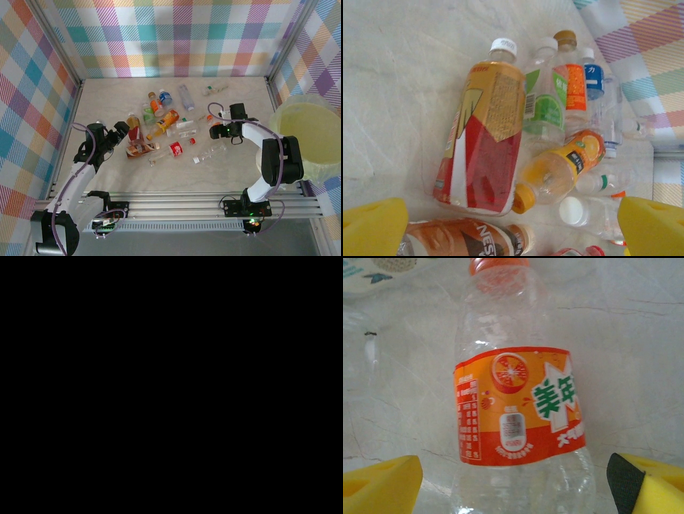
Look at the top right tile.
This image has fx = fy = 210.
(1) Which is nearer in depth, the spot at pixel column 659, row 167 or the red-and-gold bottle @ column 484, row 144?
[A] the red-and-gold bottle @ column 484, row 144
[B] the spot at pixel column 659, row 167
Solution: A
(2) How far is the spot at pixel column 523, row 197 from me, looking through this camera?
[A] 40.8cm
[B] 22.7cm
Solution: B
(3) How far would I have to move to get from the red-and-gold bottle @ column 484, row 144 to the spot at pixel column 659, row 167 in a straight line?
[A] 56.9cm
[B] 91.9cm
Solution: B
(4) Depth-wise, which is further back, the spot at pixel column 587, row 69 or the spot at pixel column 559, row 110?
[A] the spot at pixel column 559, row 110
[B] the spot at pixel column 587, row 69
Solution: B
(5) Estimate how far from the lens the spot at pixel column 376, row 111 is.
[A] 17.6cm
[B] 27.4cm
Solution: A
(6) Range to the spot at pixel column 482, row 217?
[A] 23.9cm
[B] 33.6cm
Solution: A
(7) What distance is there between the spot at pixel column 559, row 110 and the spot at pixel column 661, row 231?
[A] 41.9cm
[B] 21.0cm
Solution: B
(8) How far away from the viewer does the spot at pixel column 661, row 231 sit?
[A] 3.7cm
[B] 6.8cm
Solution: B
